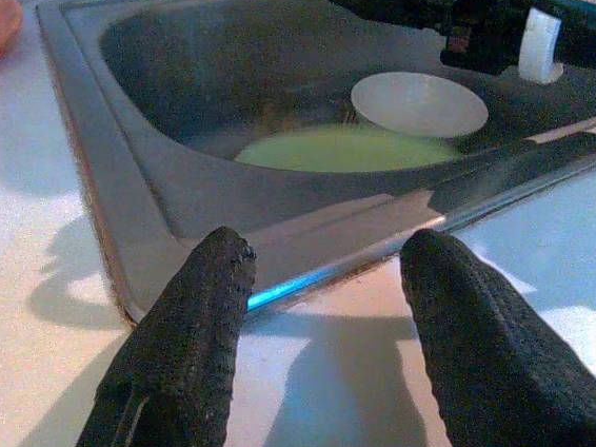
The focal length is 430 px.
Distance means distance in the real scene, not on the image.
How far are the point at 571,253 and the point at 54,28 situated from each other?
1.182 ft

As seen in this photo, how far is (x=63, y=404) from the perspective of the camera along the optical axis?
0.100 m

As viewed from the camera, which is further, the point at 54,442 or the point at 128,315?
the point at 128,315

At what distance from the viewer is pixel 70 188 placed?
0.550 ft

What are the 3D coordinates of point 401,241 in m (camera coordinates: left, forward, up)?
(-0.032, 0.135, -0.006)

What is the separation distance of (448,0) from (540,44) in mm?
40

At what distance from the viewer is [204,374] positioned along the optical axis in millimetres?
65

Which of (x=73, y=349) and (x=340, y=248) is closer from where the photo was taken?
(x=73, y=349)

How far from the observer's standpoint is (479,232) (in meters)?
0.148

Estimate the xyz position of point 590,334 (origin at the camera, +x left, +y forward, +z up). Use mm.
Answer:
(-82, 122, -31)

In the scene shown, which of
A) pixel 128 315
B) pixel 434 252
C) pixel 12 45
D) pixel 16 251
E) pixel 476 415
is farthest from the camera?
pixel 12 45

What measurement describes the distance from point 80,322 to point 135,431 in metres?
0.072

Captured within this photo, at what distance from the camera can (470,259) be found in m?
0.084

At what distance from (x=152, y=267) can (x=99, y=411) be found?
0.068 m

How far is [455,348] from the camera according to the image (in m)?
0.074

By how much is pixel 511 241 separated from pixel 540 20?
0.079m

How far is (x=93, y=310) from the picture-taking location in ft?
0.394

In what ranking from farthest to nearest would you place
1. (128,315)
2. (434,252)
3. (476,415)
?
1. (128,315)
2. (434,252)
3. (476,415)

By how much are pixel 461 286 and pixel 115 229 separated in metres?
0.108

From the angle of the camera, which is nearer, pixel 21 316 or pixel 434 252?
pixel 434 252

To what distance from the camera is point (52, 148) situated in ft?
0.631

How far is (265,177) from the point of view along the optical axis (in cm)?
16.4

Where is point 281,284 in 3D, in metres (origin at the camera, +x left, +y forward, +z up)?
(0.005, 0.120, -0.017)
